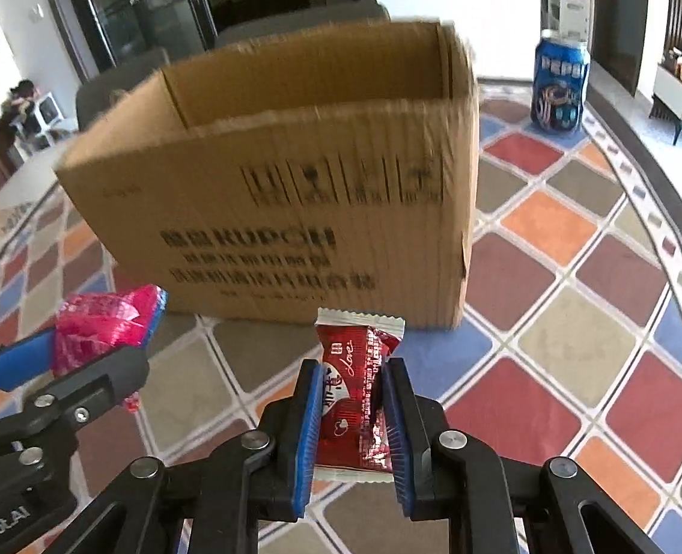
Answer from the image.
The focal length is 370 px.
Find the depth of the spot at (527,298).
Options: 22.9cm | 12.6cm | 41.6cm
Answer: 22.9cm
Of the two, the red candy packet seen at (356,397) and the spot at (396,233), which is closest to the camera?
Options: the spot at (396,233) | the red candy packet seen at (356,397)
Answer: the red candy packet seen at (356,397)
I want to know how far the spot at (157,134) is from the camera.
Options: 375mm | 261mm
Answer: 261mm
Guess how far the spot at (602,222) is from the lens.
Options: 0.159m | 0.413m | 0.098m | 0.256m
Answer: 0.256m
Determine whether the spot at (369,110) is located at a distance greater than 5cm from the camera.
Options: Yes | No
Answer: Yes
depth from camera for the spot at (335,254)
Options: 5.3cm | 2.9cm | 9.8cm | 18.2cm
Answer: 18.2cm
